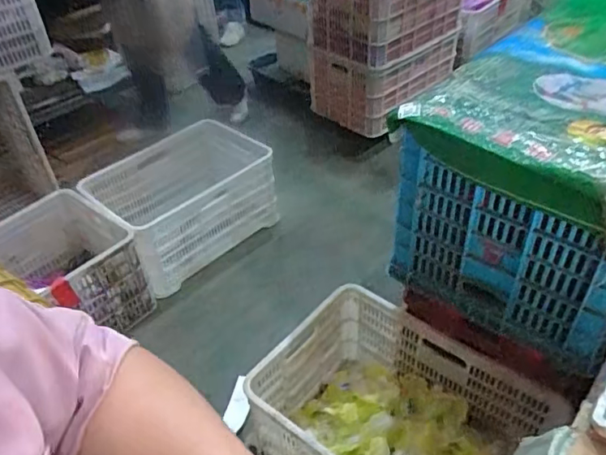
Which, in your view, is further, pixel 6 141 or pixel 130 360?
pixel 6 141

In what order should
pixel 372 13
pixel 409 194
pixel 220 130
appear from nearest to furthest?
pixel 409 194 < pixel 220 130 < pixel 372 13

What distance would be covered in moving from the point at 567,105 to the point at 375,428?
82.1 centimetres

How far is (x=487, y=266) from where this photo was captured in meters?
1.036

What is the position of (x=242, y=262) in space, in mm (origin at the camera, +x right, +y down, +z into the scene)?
(-207, 117, 1814)

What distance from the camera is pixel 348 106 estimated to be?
2.197 metres

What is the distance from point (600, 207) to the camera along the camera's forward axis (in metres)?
0.779

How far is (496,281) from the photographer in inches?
41.07

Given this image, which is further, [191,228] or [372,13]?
[372,13]

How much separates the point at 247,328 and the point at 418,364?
66.5 cm

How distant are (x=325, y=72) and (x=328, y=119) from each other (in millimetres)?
226

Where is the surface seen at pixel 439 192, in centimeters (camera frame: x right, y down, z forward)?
(26.0, -6.6, 101.9)

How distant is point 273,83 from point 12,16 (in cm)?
121.8

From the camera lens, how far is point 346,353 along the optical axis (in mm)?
1464

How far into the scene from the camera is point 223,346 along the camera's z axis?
1777mm

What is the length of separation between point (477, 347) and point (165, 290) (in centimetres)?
100.0

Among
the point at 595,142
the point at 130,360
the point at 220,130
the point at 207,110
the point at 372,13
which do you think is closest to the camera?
the point at 130,360

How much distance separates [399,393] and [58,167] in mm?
1733

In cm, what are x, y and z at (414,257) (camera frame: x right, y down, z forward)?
(24.1, 6.4, 115.3)

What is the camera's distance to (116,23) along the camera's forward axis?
2.143m

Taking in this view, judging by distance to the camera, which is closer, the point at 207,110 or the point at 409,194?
the point at 409,194

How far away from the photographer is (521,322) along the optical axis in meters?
1.057

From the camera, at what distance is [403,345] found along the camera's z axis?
4.378 ft
